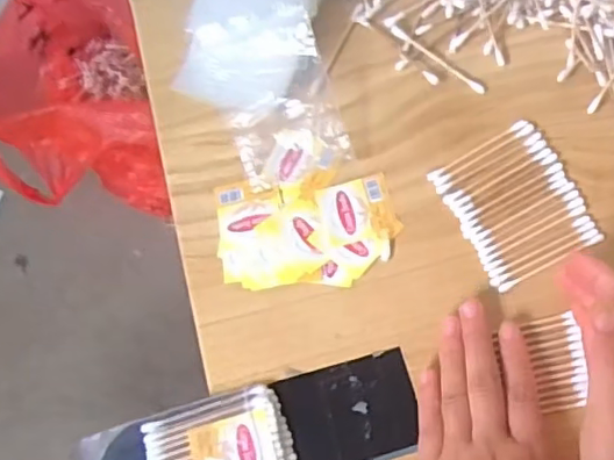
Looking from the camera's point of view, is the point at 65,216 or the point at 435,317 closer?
the point at 435,317

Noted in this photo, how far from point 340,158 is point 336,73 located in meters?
0.06

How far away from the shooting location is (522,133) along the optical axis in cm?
40.6

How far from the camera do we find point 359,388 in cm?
38.2

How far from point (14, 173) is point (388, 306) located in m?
0.73

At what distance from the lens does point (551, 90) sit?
1.350 feet

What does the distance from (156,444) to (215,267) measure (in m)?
0.10

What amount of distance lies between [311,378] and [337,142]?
14.3 cm

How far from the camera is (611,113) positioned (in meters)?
0.40

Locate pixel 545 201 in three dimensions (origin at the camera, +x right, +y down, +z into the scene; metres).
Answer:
(0.145, -0.018, 0.390)

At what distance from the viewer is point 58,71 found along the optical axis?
107.8cm

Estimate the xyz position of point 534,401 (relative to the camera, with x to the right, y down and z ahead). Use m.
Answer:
(0.123, 0.093, 0.343)

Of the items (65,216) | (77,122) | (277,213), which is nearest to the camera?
(277,213)

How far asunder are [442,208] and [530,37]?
129 millimetres

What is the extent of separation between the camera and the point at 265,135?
43.7 cm

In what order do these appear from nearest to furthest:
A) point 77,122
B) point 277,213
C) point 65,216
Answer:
point 277,213
point 77,122
point 65,216

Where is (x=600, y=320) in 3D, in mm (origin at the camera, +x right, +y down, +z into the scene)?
(131, 40, 280)

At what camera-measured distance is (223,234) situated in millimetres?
430

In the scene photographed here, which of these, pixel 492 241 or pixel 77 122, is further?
pixel 77 122

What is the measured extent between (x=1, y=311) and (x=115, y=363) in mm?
177

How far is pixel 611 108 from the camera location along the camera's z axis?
0.40m

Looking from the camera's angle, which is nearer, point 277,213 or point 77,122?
point 277,213

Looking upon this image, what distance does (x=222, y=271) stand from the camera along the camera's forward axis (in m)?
0.42
